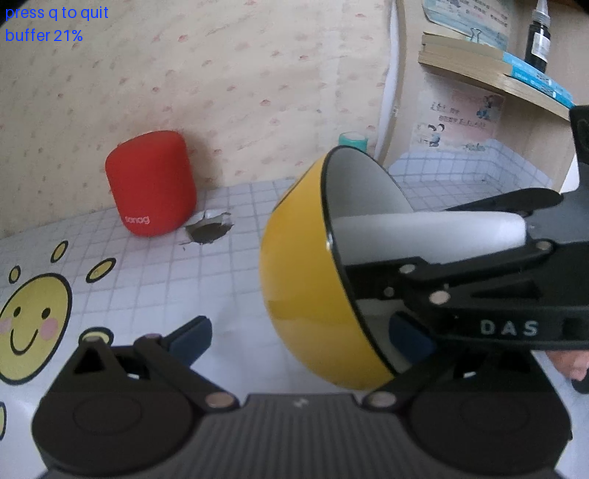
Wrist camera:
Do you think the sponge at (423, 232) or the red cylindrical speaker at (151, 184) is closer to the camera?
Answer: The sponge
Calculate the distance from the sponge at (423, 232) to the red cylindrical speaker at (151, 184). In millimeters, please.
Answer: 189 mm
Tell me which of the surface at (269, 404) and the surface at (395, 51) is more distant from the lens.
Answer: The surface at (395, 51)
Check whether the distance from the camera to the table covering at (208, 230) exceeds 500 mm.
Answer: No
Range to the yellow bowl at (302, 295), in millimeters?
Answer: 83 mm
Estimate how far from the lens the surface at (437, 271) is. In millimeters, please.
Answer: 98 mm
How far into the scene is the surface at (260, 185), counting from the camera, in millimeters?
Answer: 281 mm
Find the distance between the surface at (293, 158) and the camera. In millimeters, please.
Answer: 276 mm
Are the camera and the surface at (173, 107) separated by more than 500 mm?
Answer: No
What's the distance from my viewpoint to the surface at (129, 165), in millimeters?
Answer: 171 mm
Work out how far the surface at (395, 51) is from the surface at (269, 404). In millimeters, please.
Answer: 287 mm
